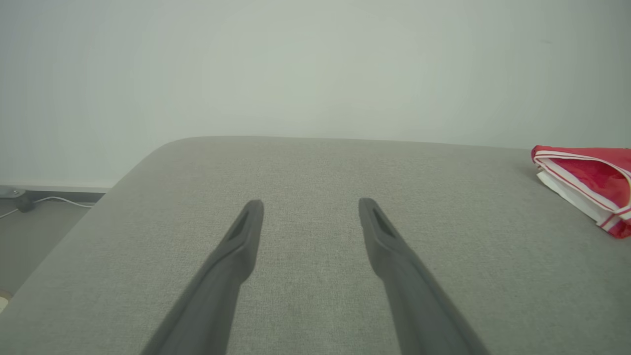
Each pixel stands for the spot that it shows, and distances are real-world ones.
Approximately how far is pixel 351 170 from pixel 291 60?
0.377 metres

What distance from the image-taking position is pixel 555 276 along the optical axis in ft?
0.853

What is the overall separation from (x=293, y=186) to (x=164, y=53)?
54.5 cm

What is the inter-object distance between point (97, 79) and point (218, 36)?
1.233ft

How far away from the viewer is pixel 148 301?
21.8cm

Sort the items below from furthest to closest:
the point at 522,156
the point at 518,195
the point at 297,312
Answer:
the point at 522,156, the point at 518,195, the point at 297,312

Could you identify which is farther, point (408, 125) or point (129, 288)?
point (408, 125)

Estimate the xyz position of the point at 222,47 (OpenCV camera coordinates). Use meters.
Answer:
(-0.236, -0.352, 0.591)

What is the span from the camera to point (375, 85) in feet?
2.108

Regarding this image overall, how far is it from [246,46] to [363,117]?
1.169ft

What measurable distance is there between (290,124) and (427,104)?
39.0 centimetres

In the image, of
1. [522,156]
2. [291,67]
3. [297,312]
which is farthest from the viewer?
[291,67]

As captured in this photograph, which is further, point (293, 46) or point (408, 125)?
point (408, 125)

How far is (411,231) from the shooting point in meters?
0.298

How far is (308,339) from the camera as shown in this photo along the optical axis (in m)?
0.205

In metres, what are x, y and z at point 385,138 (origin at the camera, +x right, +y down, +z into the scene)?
(0.209, -0.150, 0.728)

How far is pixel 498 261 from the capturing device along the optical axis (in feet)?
0.892

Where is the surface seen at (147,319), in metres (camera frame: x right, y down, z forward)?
(-0.150, 0.117, 0.207)

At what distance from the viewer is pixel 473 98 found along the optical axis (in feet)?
2.153

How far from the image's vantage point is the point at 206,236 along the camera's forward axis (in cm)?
27.8

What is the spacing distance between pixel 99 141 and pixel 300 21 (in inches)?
28.68

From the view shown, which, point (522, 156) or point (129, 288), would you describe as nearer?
point (129, 288)

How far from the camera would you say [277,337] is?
20.3 centimetres
